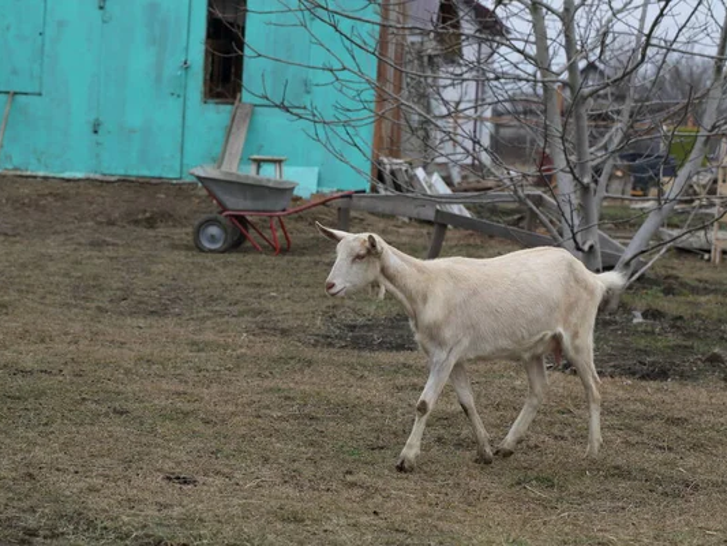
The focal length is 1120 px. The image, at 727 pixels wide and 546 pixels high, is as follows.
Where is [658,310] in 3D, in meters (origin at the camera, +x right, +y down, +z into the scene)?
(2.81, 0.36, 10.72)

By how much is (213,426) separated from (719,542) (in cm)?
280

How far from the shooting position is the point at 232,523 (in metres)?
4.49

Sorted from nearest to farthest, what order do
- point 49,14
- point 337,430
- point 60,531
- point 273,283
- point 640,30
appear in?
point 60,531, point 337,430, point 640,30, point 273,283, point 49,14

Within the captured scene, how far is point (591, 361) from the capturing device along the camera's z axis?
20.7 ft

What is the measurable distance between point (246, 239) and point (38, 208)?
3.45m

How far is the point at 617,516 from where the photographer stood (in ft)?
16.8

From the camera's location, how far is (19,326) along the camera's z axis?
863cm

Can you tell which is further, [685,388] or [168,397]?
[685,388]

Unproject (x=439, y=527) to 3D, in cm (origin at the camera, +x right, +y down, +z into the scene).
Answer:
(32, 106, 468)

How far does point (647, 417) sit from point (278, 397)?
2349 mm

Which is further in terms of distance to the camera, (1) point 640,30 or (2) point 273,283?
(2) point 273,283

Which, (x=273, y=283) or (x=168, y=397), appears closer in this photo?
(x=168, y=397)

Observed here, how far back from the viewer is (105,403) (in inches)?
259

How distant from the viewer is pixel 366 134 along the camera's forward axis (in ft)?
59.0

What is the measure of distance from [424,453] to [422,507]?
1068 mm

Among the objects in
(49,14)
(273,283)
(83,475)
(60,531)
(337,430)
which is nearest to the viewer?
(60,531)

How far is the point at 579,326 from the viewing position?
6.27m

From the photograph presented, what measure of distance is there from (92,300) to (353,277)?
517 cm

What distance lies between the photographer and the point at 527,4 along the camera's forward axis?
7.71 m

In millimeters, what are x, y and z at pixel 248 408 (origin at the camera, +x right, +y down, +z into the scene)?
(-685, 811, 6692)

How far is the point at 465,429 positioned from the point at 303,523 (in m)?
2.25

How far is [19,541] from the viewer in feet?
13.7
